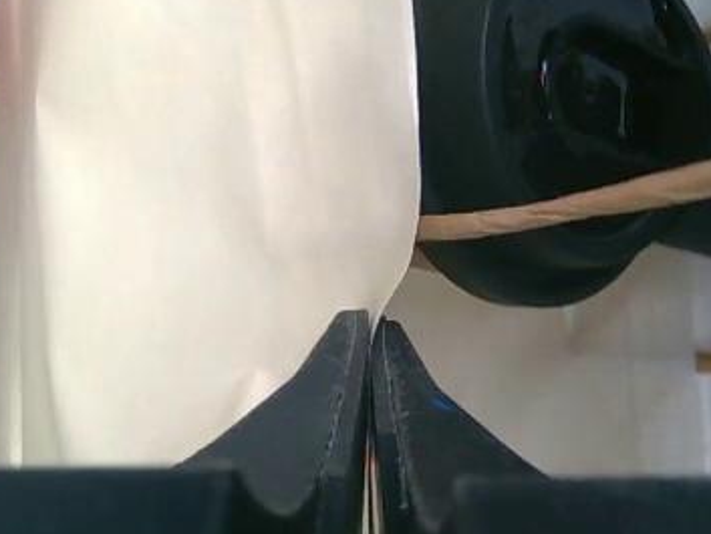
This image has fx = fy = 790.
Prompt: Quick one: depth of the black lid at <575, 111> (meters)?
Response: 0.154 m.

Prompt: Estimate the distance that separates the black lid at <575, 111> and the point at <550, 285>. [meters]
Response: 0.036 m.

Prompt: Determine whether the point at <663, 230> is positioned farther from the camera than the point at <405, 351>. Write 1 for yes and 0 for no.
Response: 1

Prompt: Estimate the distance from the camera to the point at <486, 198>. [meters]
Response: 0.144 m.

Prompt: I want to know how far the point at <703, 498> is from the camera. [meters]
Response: 0.033 m.

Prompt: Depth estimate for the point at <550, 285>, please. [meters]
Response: 0.163 m.

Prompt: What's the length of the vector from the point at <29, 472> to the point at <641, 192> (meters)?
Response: 0.131 m.

